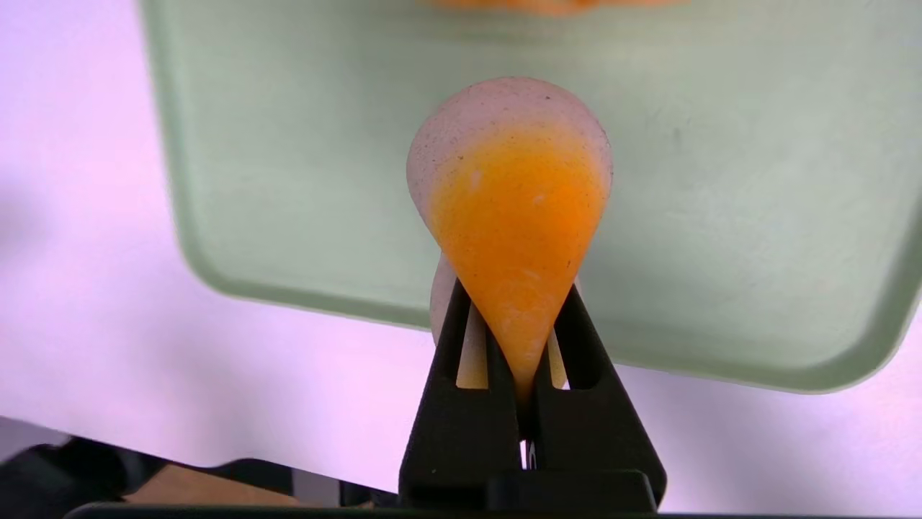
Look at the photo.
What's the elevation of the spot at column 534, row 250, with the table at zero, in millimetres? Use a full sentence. The spot at column 534, row 250 is 157 mm above the table.
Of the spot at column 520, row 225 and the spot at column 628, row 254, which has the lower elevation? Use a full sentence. The one that's lower is the spot at column 628, row 254.
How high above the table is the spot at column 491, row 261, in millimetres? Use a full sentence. Measured up from the table, the spot at column 491, row 261 is at 159 mm.
